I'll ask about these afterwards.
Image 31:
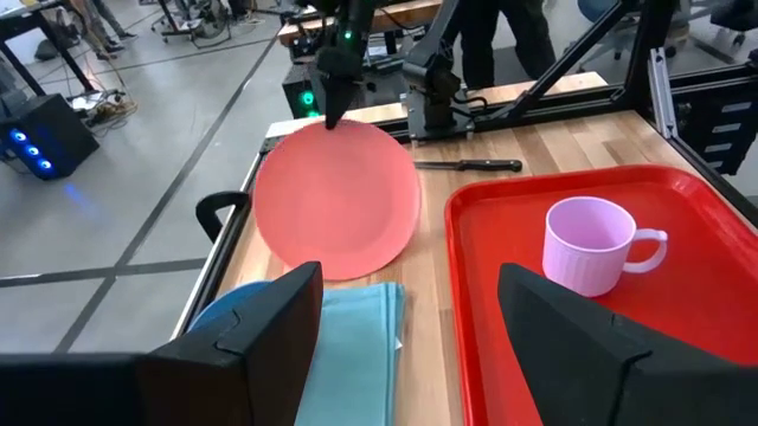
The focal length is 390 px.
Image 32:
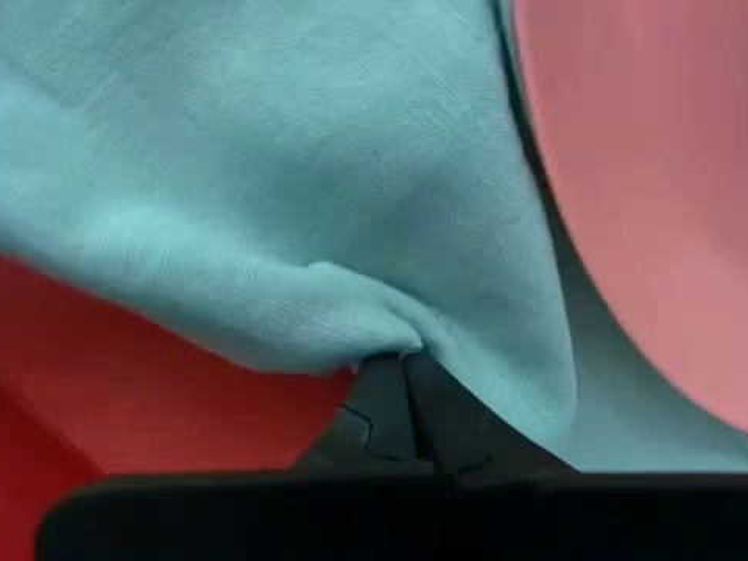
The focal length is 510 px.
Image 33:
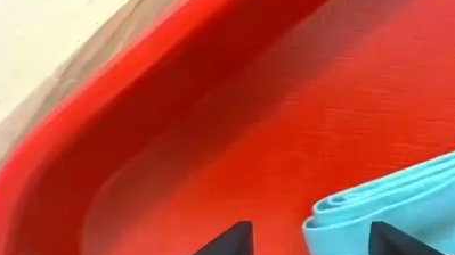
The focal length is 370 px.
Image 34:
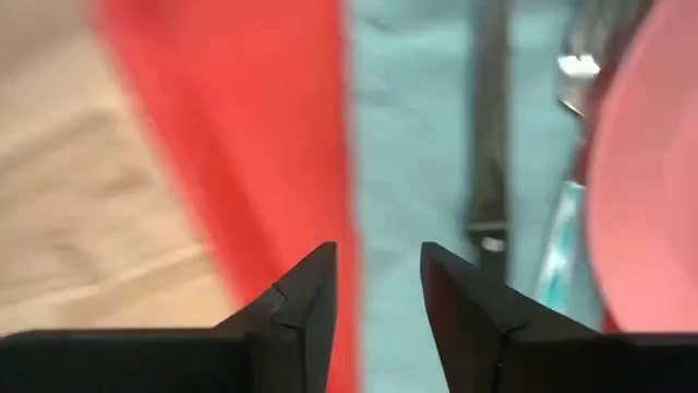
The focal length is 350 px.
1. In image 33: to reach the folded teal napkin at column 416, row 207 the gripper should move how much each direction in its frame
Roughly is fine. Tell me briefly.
I'd say 3 cm right, 0 cm up and 2 cm forward.
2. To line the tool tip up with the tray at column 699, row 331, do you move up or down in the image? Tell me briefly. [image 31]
The gripper should go down.
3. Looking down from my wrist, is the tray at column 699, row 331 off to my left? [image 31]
no
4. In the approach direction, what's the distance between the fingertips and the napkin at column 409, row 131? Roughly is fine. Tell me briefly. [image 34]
About 7 cm along the axis.
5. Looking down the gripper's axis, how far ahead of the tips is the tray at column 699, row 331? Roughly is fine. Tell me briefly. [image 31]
24 cm more.
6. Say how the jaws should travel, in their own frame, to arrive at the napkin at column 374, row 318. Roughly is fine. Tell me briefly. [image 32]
The napkin at column 374, row 318 is 1 cm left, 1 cm up and 1 cm forward.
